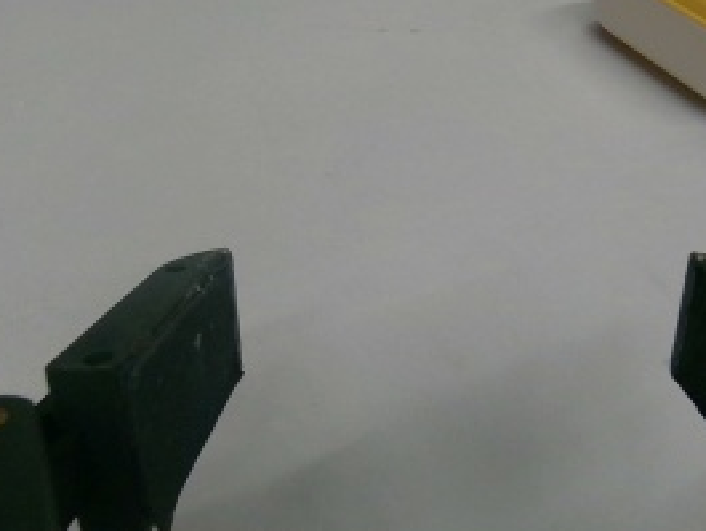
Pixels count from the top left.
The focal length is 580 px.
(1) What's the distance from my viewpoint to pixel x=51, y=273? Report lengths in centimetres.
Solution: Approx. 19 cm.
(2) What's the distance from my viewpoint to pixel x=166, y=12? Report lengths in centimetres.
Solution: Approx. 33 cm.
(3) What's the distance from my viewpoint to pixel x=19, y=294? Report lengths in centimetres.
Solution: Approx. 18 cm.
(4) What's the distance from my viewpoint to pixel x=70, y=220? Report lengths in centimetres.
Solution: Approx. 21 cm.
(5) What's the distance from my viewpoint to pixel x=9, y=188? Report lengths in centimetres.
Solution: Approx. 21 cm.
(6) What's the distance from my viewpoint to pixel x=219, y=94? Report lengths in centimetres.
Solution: Approx. 28 cm.
